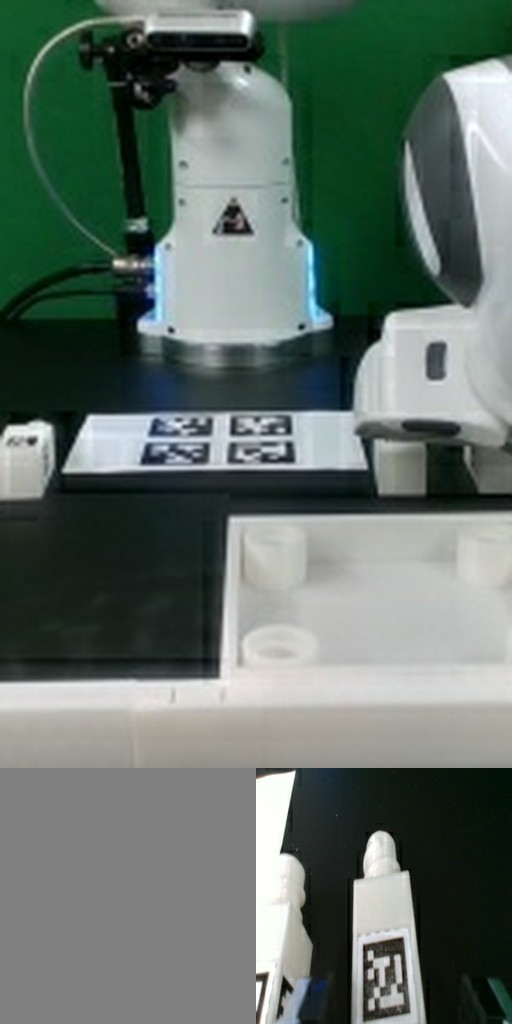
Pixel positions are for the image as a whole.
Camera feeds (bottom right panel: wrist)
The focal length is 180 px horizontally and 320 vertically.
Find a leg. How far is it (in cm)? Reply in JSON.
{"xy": [383, 905], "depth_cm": 9.1}
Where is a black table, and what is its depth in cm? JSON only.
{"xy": [330, 837], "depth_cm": 15.3}
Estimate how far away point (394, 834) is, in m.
0.15
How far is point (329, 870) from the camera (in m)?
0.14
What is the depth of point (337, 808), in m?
0.16
